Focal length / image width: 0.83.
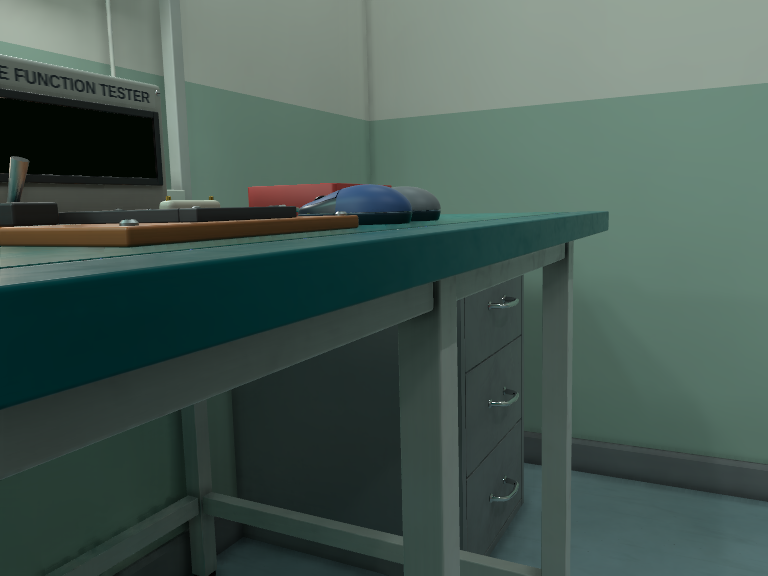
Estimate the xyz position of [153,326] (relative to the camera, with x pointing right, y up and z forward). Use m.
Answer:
(-0.069, -0.012, 0.194)

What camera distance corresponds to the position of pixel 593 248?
6.151 ft

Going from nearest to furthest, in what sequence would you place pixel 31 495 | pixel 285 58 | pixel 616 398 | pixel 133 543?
pixel 31 495 → pixel 133 543 → pixel 285 58 → pixel 616 398

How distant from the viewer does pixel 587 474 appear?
1939 millimetres

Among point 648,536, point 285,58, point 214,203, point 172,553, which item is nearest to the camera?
point 214,203

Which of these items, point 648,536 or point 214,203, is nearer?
point 214,203

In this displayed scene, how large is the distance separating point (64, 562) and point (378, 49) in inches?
66.15

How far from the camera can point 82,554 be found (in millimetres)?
1223

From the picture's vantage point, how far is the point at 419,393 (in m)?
0.55

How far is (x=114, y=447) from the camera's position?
1280mm

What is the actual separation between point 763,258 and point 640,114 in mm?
499

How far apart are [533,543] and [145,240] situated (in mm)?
1478

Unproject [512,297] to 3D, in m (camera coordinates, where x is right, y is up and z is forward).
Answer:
(0.302, -0.022, 1.518)

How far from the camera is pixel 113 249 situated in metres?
0.29

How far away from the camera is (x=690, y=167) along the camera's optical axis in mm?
1734

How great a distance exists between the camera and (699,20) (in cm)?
168.2

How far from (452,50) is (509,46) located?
0.593 feet

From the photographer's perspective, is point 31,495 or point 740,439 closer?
point 31,495

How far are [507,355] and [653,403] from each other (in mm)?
570

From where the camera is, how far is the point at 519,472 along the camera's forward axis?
171.6 cm

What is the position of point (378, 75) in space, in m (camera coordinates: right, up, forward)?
(-0.018, 0.698, 2.119)

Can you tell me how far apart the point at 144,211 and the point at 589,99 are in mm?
1693

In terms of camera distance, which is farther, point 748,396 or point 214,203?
point 748,396
